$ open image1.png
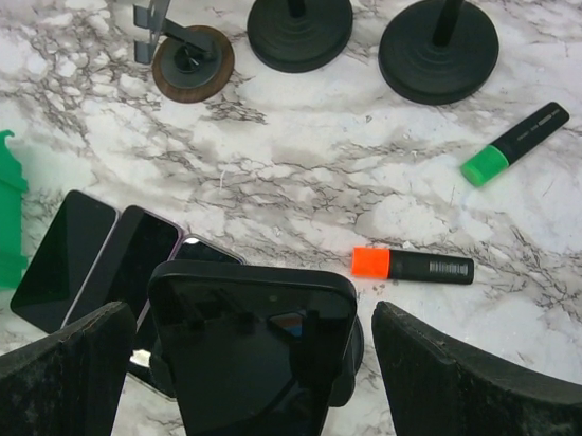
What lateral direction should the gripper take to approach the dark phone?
left
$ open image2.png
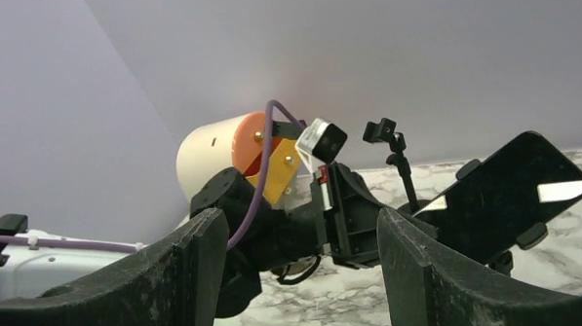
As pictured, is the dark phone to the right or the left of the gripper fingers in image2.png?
right
